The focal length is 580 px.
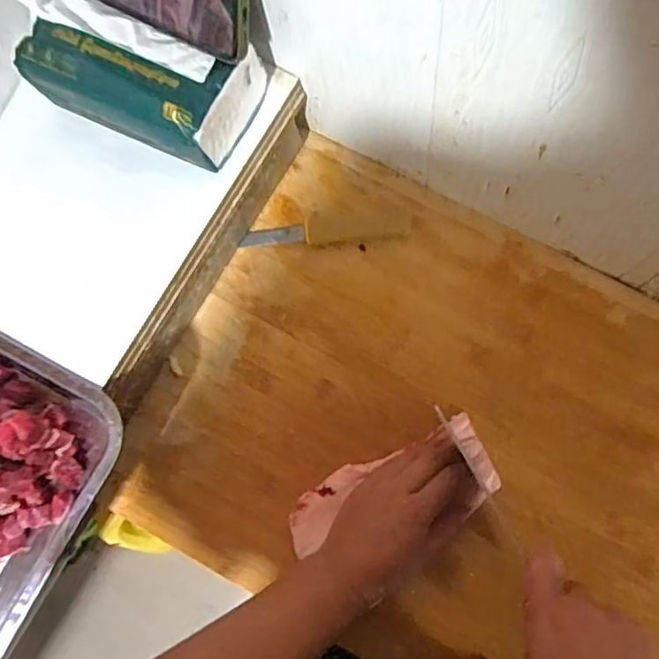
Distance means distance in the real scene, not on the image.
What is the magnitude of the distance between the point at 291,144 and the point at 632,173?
304 millimetres

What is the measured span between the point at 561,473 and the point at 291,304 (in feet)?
0.94

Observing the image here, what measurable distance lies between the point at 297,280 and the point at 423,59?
240 mm

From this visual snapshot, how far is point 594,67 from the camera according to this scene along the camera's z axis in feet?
0.93

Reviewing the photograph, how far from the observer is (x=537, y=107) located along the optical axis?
34.1 centimetres

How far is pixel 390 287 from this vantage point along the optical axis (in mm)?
534

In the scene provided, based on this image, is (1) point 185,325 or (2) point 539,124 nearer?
(2) point 539,124

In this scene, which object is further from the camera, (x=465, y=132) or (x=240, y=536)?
(x=240, y=536)

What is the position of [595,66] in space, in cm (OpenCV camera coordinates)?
(14.0, -13.8, 28.4)

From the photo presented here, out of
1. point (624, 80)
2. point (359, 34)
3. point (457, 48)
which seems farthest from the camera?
point (359, 34)

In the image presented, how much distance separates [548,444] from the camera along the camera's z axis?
486mm

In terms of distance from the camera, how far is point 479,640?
0.46 metres

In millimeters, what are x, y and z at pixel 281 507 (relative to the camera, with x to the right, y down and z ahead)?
(-39, 155, 516)

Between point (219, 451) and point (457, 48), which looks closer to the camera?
point (457, 48)

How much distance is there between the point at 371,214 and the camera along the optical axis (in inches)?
21.40

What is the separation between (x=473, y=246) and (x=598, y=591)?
31.6cm

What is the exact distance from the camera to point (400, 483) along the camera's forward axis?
0.45m

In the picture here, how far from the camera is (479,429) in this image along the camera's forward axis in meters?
0.50

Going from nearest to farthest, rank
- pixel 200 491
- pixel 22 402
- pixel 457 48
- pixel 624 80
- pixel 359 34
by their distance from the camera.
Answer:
1. pixel 624 80
2. pixel 457 48
3. pixel 359 34
4. pixel 22 402
5. pixel 200 491

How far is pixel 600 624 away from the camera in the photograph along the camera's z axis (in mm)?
334

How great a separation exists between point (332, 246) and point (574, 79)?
0.28m

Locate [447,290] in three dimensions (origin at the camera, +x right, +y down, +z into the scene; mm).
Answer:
(111, -37, 525)

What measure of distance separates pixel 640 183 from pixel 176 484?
0.44m
